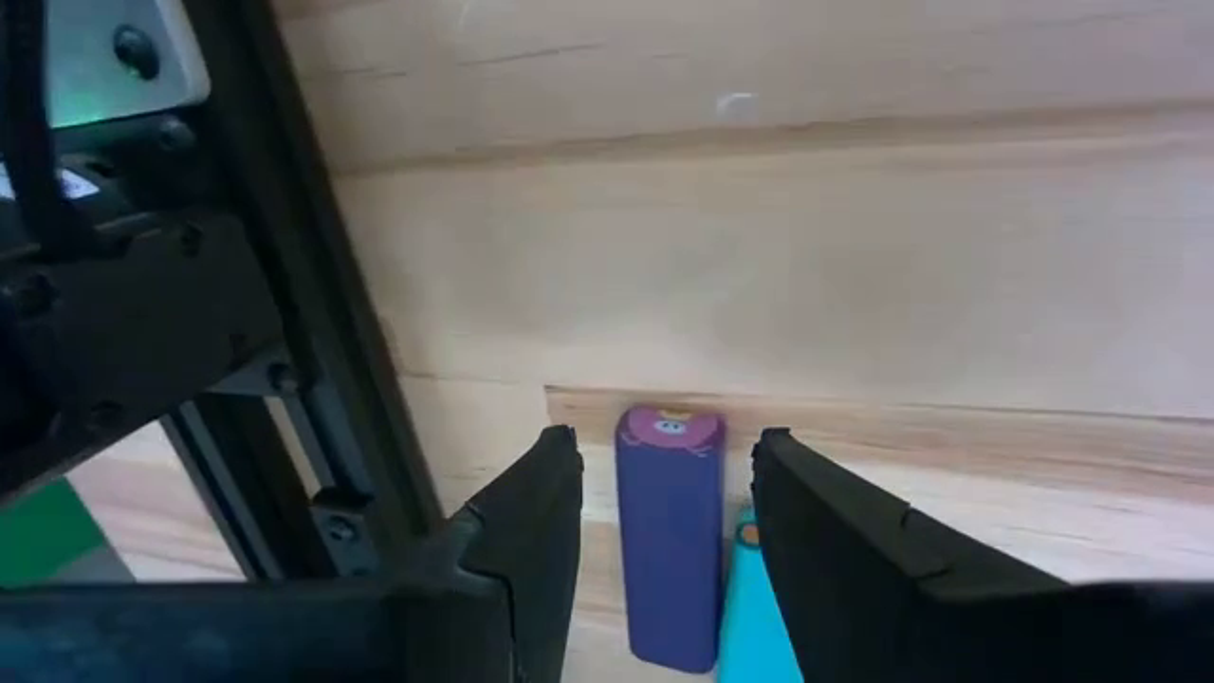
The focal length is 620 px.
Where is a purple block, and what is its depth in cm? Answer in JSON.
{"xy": [668, 439], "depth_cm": 13.8}
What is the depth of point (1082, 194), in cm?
10.0
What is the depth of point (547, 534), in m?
0.07
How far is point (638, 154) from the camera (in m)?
0.12
